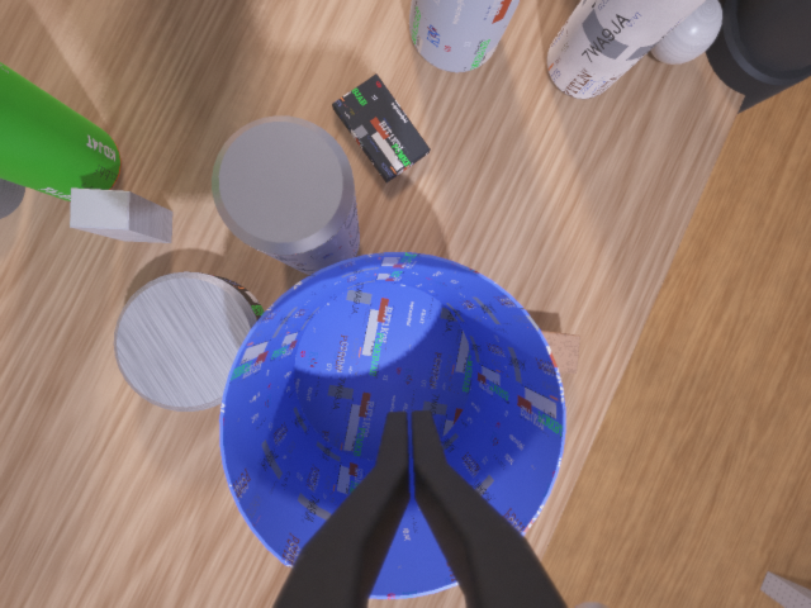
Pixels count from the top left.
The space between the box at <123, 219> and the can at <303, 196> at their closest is 7.3 cm.
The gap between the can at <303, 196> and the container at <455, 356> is 0.8 cm.
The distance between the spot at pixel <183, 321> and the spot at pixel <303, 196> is 14.0 cm.
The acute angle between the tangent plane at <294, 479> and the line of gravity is 2°.
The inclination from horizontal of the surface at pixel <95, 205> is 0°.
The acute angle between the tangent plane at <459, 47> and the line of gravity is 0°.
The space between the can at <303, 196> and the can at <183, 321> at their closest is 3.3 cm.
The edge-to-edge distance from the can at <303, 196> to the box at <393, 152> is 3.4 cm.
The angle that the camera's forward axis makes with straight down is 5°.
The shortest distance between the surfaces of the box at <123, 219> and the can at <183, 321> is 2.6 cm.
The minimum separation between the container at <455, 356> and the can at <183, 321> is 1.6 cm.
